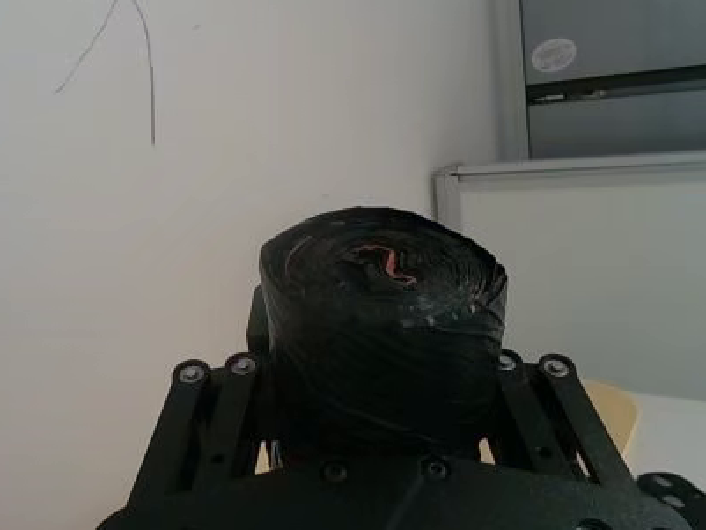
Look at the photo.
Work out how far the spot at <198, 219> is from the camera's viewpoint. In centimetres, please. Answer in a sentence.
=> Its depth is about 51.9cm.
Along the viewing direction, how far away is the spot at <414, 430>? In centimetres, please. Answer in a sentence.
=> That's 14.3cm.
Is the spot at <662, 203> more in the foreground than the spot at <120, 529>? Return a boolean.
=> false
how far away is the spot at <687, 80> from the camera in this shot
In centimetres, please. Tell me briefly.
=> About 101.3cm from the camera.
